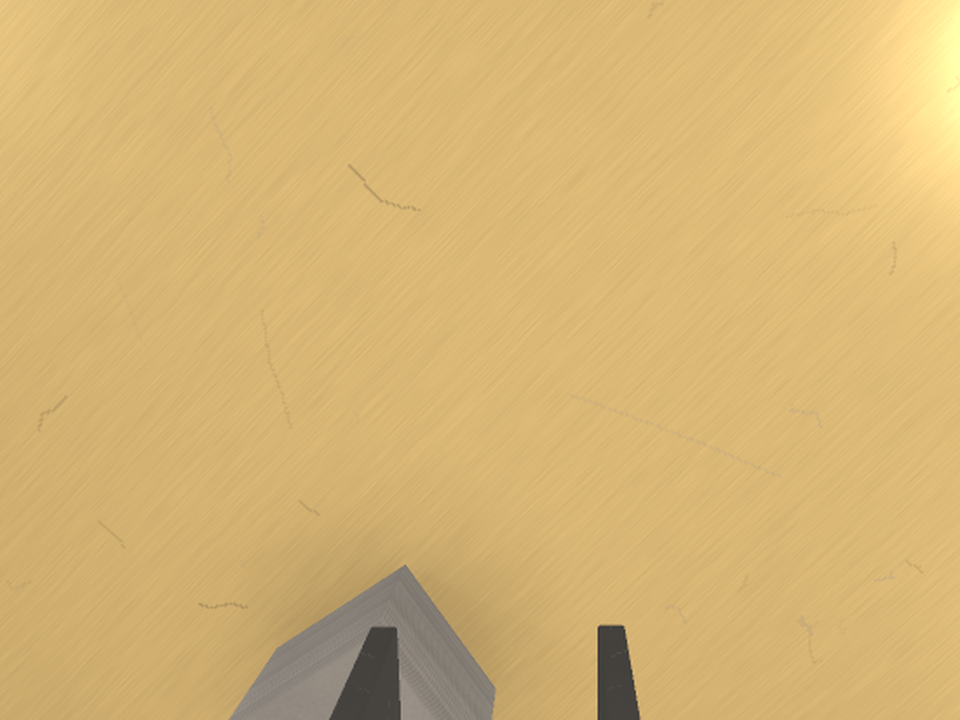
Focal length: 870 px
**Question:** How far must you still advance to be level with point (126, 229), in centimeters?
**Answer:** 9.0 centimeters from the fingertips.

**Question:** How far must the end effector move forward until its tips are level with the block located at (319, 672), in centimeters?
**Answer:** About 4.5 centimeters.

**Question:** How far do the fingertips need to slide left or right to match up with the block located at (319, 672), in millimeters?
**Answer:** Estimate: 43 millimeters left.

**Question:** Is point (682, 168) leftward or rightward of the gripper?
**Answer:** For point (682, 168), it's right.

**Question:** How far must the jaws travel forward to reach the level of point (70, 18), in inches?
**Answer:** Roughly 3.6 inches ahead of the tips.

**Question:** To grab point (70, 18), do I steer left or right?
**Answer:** Left!

